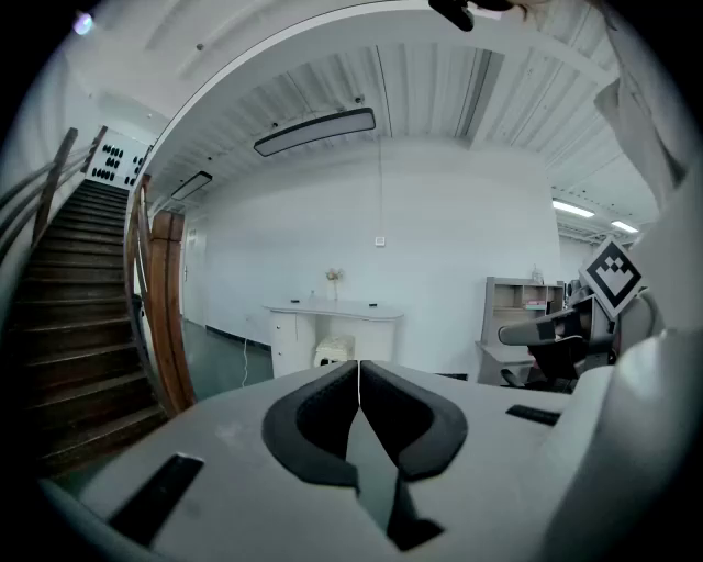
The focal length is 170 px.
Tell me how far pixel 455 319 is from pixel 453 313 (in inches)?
2.58

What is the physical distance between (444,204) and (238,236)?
2.554m

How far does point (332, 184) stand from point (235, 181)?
5.977 ft

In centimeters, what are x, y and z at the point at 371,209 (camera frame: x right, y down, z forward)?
(17.5, -69.6, 154.1)

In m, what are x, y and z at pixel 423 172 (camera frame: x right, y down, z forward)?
(0.686, -1.063, 1.404)

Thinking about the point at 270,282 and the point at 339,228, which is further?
the point at 270,282

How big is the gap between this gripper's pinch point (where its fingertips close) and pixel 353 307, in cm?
115.3

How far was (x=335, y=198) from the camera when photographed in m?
1.642

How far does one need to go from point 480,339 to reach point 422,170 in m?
1.719

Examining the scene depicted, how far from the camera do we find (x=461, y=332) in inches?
51.89

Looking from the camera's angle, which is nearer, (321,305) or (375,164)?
(321,305)

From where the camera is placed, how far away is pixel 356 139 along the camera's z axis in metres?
1.579

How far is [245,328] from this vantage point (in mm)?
1990

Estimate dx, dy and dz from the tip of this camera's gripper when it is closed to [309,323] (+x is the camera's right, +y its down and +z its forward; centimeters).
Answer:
(-36.6, 29.3, 117.4)

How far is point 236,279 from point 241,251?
0.387m

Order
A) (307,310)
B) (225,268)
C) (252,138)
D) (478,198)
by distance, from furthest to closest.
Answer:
(225,268) → (252,138) → (478,198) → (307,310)

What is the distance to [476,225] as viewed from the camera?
128.3 cm

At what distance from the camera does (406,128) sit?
4.410 ft

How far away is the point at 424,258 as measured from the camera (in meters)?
1.413

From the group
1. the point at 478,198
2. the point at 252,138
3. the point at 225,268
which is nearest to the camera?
the point at 478,198

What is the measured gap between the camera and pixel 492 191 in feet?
4.009

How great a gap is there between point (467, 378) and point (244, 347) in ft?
8.609

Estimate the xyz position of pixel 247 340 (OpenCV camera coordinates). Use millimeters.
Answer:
(-1452, 831, 1974)

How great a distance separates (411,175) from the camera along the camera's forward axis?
1.436 metres

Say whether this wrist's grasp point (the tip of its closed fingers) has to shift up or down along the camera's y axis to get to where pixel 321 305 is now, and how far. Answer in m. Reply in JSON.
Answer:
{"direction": "down", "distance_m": 0.149}

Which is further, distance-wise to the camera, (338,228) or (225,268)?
(225,268)

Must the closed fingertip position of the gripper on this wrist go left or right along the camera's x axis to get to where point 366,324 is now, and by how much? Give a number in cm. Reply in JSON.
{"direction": "right", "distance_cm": 7.6}
